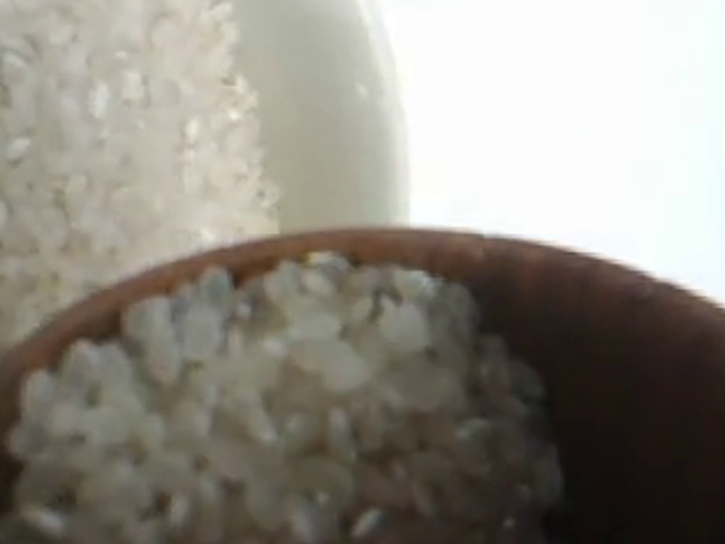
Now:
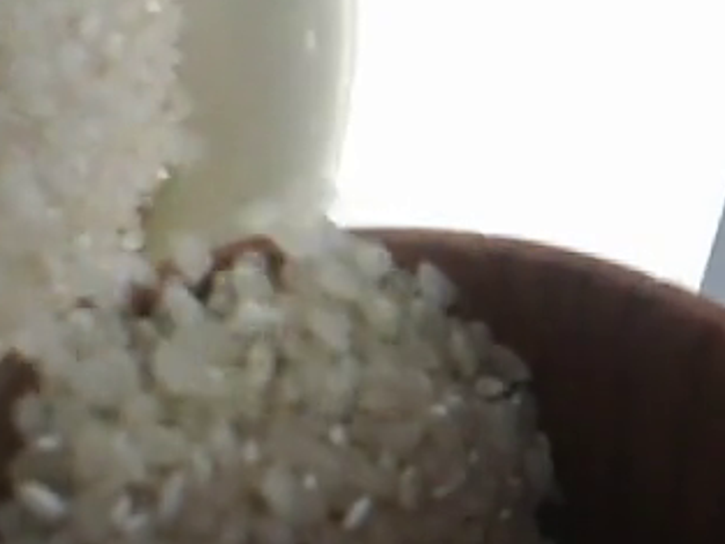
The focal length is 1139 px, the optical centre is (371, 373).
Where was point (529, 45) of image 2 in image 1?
[551, 110]
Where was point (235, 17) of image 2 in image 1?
[298, 108]
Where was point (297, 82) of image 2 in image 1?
[358, 147]
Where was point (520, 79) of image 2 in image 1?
[550, 141]
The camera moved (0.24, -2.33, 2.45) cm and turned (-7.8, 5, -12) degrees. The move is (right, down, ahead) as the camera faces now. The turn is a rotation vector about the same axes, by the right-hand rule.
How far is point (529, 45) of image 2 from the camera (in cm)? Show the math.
Same point in image 1: (551, 110)
Lens distortion: small
Corrected for the turn = (551, 110) rotated by (7.8, -5, 12) degrees = (524, -19)
Parallax in y = -19 − 45 = -64 px
Pixels from centre = -19 − 373 = -392 px
Depth = (focal length × move down − pixels from centre × move ahead) ÷ parallax = (1139 × (-2.33) − (-392) × 2.45) ÷ (-64) = (-2653.87 − (-960.4)) ÷ (-64) = -1693.47 ÷ (-64) = 26.5 cm
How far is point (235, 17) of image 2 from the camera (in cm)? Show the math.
Same point in image 1: (298, 108)
Lens distortion: small
Corrected for the turn = (298, 108) rotated by (7.8, -5, 12) degrees = (269, -84)
Parallax in y = -84 − 17 = -101 px
Pixels from centre = -84 − 373 = -457 px
Depth = (focal length × move down − pixels from centre × move ahead) ÷ parallax = (1139 × (-2.33) − (-457) × 2.45) ÷ (-101) = (-2653.87 − (-1119.65)) ÷ (-101) = -1534.22 ÷ (-101) = 15.2 cm
